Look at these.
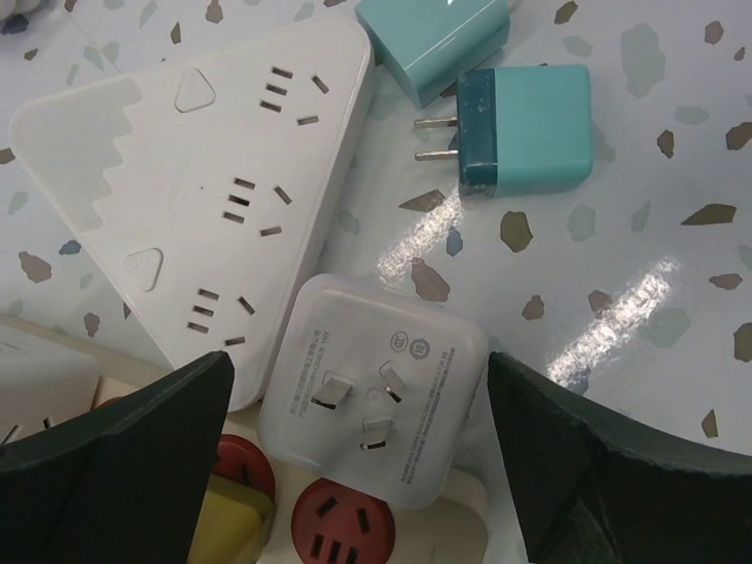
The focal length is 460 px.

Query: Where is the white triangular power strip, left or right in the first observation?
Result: left
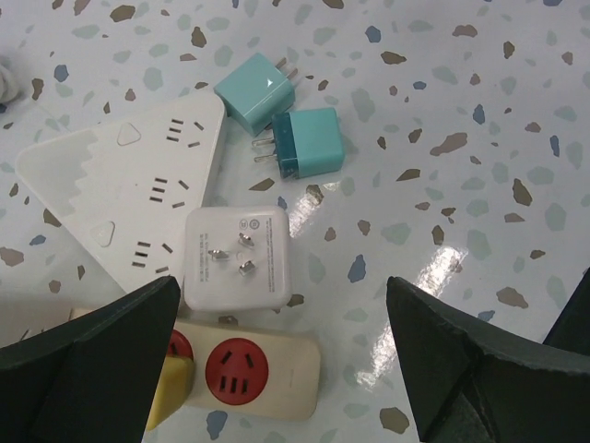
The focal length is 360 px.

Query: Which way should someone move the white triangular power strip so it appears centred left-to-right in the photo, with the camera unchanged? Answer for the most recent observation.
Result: right
